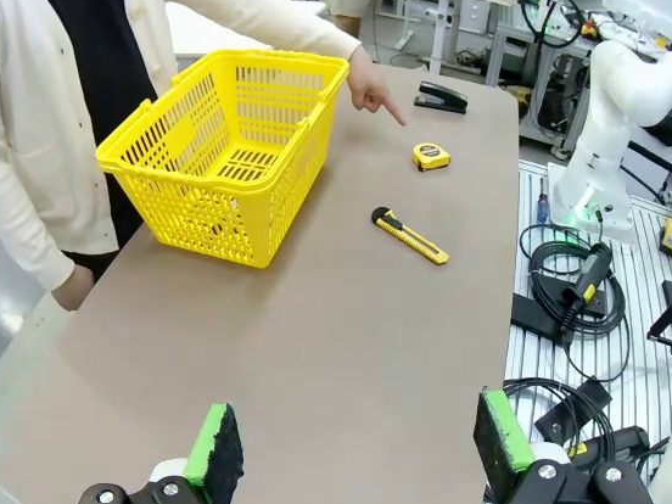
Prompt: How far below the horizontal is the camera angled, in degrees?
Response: 48

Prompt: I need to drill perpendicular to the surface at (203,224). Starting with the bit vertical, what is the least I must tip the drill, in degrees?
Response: 81

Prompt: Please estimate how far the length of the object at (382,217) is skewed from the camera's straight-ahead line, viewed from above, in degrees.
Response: 43

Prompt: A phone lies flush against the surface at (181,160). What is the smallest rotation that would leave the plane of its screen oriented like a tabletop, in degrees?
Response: 84

